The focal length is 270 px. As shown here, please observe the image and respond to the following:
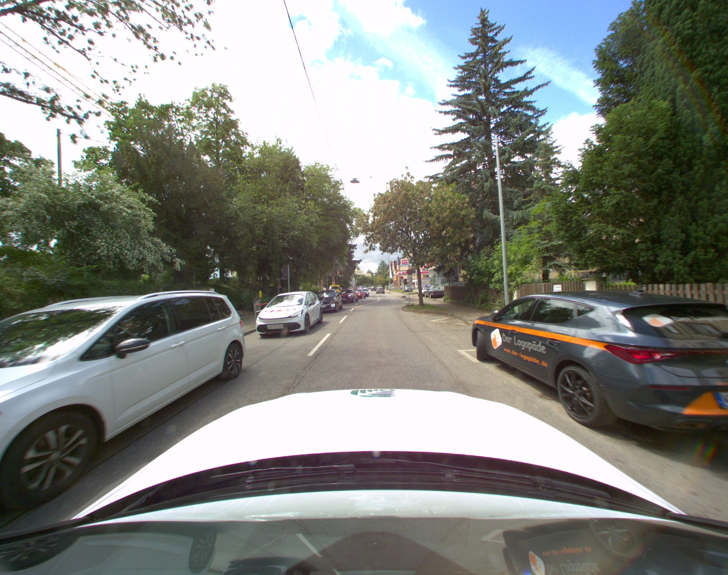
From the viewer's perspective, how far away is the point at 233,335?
502 cm

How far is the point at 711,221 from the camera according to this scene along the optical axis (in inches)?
214

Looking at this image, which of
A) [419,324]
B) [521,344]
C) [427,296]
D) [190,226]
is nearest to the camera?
[521,344]

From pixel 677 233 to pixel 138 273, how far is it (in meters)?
18.6

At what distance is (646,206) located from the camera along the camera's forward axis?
5983mm

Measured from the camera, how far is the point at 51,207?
970 centimetres

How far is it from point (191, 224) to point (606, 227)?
20.4 metres

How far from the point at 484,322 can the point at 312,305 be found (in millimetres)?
7383

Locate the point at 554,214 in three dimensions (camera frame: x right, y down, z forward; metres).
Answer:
(4.85, -1.84, 7.15)

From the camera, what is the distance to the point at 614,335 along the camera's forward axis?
9.15 ft

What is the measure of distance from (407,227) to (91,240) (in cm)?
1591

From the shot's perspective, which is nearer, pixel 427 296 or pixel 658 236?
pixel 658 236

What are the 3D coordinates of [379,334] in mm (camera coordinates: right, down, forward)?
(332, 1527, 8692)

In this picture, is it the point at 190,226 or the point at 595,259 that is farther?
the point at 190,226

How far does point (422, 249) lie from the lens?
16620 millimetres

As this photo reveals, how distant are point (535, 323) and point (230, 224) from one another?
19776 millimetres

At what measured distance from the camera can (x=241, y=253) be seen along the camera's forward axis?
17872 millimetres

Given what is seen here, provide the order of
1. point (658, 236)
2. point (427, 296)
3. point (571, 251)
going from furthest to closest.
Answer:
1. point (427, 296)
2. point (571, 251)
3. point (658, 236)

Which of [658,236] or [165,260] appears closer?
[658,236]

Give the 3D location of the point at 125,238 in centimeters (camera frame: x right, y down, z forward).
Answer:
(-1015, -194, 1135)

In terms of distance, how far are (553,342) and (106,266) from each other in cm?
1426

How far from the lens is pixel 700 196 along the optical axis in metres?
5.68

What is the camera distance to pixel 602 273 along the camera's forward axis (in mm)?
7401
